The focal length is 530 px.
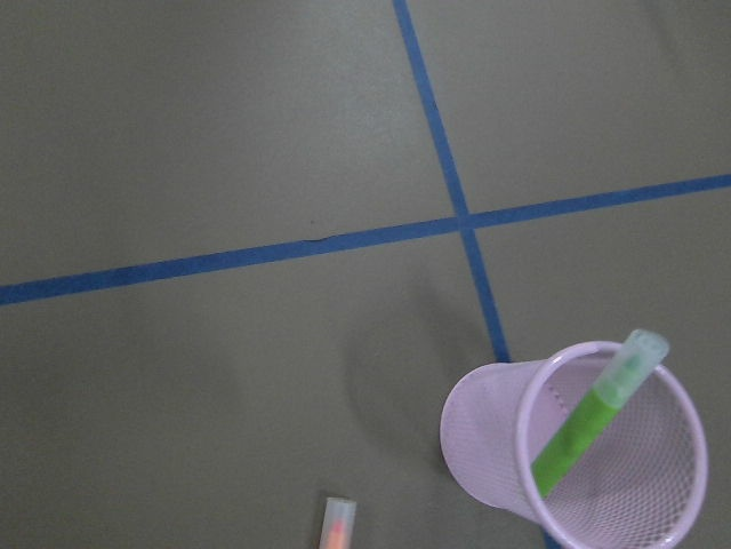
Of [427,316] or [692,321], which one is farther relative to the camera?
[692,321]

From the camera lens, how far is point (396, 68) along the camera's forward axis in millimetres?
343

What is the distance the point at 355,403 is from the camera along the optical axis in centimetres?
29.5

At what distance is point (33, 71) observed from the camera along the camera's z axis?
0.296m

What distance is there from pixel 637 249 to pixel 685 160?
0.083 meters

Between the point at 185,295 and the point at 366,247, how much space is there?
10.5 centimetres

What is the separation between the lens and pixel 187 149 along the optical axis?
30.5cm

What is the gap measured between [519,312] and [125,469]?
235 millimetres

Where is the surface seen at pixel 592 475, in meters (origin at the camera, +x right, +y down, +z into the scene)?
(0.111, 0.097, 0.259)

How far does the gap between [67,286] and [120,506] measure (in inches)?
4.52

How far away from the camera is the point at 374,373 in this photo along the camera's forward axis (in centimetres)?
30.0

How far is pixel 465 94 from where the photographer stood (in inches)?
13.77

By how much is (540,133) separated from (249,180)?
195 millimetres

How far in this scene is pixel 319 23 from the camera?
33.8 cm

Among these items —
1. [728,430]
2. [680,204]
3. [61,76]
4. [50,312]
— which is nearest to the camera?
[50,312]

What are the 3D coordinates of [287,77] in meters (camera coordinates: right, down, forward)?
(-0.048, -0.123, 0.326)

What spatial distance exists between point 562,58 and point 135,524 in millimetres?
389

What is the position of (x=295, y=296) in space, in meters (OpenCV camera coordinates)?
(-0.040, 0.011, 0.300)

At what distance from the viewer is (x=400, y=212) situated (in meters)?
0.323

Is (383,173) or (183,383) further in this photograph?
(383,173)

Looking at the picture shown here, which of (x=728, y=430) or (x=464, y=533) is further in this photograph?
(x=728, y=430)

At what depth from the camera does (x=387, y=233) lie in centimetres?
31.9

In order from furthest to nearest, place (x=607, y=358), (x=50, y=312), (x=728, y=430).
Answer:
(x=728, y=430)
(x=50, y=312)
(x=607, y=358)
